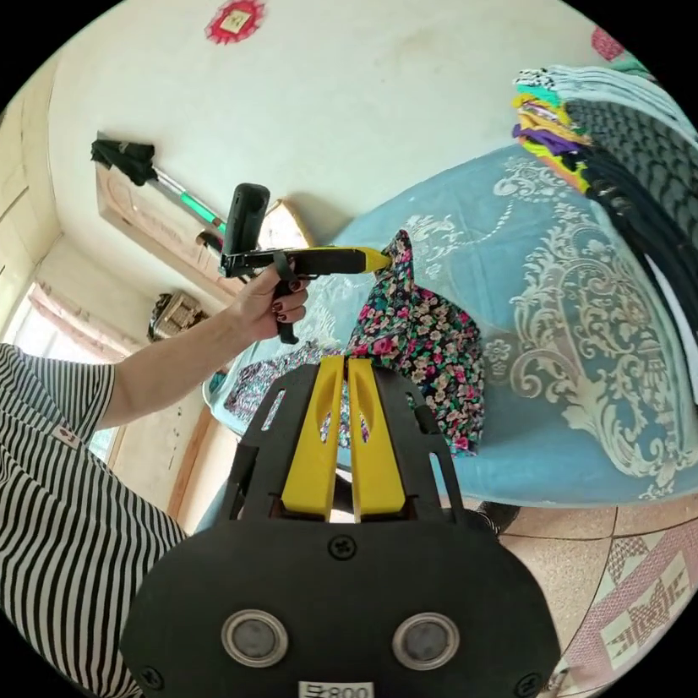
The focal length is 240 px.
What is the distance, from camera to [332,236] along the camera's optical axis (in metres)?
1.270

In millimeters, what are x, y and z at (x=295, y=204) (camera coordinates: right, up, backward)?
(-289, 800, -1160)

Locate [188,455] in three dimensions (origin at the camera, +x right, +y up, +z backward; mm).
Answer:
(-2450, -1576, -2861)

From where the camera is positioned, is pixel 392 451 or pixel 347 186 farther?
pixel 347 186

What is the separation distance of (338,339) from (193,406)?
3.429 metres

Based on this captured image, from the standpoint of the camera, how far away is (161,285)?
91.05 inches

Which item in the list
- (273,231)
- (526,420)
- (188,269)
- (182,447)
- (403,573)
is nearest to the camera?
(403,573)

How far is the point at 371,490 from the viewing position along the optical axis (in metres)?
0.060

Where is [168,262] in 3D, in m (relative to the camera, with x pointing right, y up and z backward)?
(-1.823, 0.919, -1.924)

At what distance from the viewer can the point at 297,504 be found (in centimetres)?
5.6

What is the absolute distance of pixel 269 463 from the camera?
0.215ft

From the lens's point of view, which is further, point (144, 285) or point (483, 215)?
point (144, 285)

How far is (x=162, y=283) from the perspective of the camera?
2.273 metres

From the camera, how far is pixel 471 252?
0.481 metres

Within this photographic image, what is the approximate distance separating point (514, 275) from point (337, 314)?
1.672ft

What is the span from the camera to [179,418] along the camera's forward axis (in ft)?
9.387

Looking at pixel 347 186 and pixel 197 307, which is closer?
pixel 347 186

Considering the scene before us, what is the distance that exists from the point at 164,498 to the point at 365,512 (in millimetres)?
4234

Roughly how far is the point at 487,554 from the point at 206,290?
2.772m

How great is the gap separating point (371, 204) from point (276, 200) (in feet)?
1.666

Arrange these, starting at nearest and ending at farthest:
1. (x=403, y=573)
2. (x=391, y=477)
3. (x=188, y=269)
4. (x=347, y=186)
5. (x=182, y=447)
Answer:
(x=403, y=573) < (x=391, y=477) < (x=347, y=186) < (x=188, y=269) < (x=182, y=447)

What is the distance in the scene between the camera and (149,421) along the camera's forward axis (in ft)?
8.264

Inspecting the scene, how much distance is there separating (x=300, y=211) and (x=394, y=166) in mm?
578
